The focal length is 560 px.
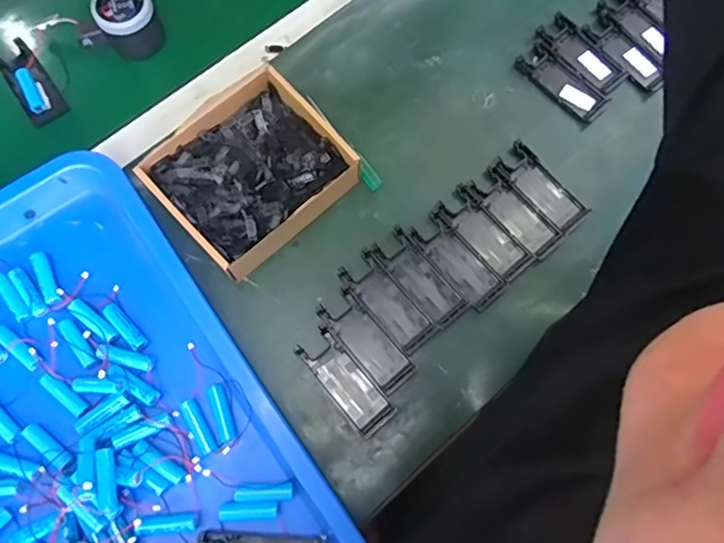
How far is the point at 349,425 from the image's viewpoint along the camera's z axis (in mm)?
496

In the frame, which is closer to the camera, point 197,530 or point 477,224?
point 197,530

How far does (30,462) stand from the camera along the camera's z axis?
0.467 m

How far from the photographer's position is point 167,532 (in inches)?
18.00

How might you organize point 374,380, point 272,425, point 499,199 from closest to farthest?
point 272,425 < point 374,380 < point 499,199

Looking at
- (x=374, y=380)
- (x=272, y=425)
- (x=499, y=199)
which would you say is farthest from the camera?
(x=499, y=199)

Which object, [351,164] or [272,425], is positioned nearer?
[272,425]

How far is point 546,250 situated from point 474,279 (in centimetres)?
7.6

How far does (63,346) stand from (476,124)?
45.5 cm

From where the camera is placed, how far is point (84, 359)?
1.611 feet

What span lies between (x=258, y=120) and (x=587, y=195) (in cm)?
33.7

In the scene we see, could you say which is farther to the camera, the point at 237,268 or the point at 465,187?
the point at 465,187

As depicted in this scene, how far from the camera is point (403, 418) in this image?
19.58 inches

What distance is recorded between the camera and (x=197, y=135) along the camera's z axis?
1.757 ft

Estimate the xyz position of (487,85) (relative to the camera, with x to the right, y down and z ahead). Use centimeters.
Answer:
(13.5, -19.9, 59.9)

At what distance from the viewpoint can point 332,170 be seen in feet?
1.737

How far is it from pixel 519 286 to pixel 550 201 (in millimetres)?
99

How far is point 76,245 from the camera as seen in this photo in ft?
1.727

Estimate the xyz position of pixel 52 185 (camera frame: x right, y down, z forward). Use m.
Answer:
(-0.288, -0.080, 0.519)

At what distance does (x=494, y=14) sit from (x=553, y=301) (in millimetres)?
332

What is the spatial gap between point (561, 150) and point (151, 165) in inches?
16.24

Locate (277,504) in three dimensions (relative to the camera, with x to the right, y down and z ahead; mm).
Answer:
(-71, 195, 467)

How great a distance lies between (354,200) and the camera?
1.823 feet
